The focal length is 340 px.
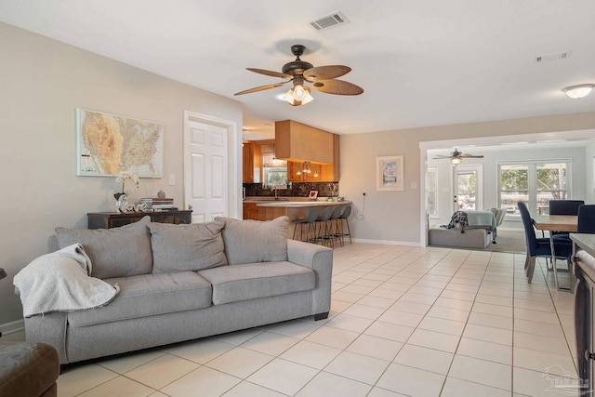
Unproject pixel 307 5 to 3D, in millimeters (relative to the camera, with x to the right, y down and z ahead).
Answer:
(73, -1453, 2557)

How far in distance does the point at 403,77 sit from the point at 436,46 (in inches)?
34.8

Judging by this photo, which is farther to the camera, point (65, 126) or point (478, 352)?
point (65, 126)

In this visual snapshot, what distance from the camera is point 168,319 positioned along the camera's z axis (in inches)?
93.1

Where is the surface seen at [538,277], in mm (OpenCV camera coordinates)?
(3234, 1059, 4562)

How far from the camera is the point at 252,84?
439 centimetres

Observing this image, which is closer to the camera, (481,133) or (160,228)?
(160,228)

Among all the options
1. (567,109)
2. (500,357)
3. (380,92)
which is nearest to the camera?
(500,357)

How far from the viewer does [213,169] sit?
16.3 feet

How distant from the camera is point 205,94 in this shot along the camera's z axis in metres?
4.67

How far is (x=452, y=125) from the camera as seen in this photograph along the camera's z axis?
6891mm

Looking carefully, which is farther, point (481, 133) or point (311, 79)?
point (481, 133)

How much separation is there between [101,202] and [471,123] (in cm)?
650

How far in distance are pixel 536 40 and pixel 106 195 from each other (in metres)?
4.47

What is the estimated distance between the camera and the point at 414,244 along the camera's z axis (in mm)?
7254

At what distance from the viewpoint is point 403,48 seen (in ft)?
10.9

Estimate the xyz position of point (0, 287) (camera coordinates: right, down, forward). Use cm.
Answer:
(-243, 73, 278)

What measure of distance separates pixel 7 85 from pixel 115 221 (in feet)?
4.62

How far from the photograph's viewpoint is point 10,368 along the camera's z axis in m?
1.29

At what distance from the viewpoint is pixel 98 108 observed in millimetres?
3457

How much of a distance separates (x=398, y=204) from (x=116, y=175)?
566 cm

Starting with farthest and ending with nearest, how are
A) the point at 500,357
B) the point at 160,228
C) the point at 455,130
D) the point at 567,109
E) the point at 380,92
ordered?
the point at 455,130, the point at 567,109, the point at 380,92, the point at 160,228, the point at 500,357

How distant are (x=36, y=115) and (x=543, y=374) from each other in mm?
4324
